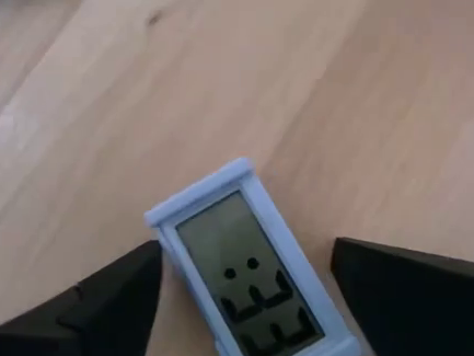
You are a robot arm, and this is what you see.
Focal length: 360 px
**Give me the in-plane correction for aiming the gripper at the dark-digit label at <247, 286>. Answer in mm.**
Left: 3 mm, down: 1 mm.

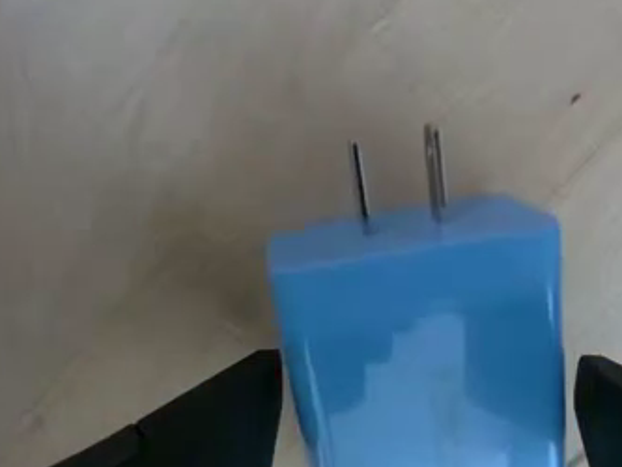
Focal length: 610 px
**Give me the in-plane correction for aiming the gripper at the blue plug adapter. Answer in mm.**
Left: 2 mm, up: 9 mm.

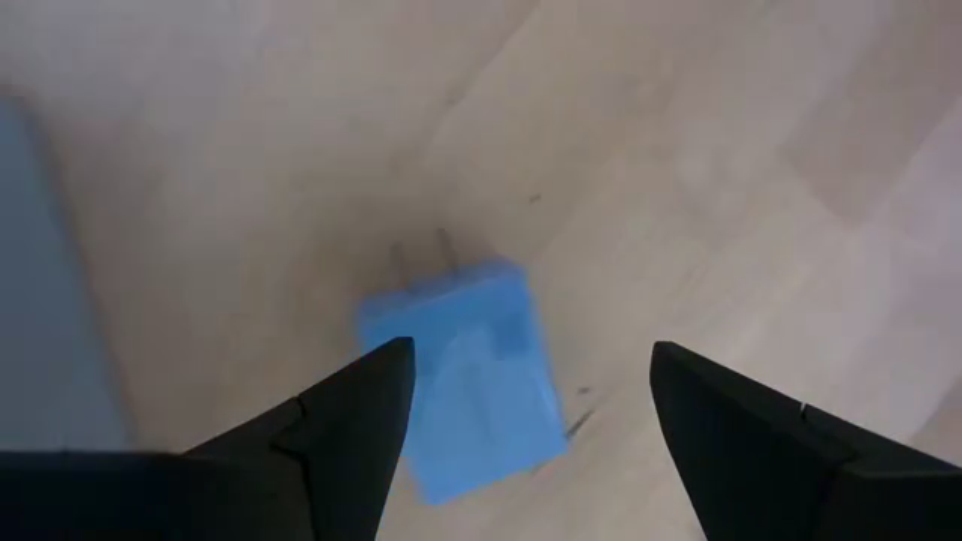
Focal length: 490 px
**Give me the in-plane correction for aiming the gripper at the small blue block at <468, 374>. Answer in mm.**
Left: 15 mm, down: 12 mm.

